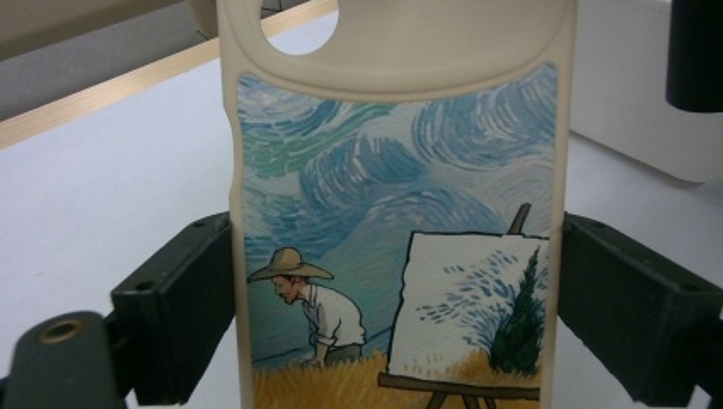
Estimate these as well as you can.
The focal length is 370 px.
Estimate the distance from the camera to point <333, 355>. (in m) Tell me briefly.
Roughly 0.079 metres from the viewpoint.

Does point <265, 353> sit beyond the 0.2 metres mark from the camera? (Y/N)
N

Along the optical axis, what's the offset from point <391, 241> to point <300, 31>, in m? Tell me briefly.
About 0.332 metres.

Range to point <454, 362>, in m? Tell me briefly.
Looks like 0.080 metres.

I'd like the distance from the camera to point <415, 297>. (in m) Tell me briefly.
Roughly 0.079 metres from the viewpoint.

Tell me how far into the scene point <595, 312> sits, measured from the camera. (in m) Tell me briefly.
Around 0.075 metres.

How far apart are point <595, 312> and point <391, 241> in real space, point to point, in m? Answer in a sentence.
I get 0.044 metres.

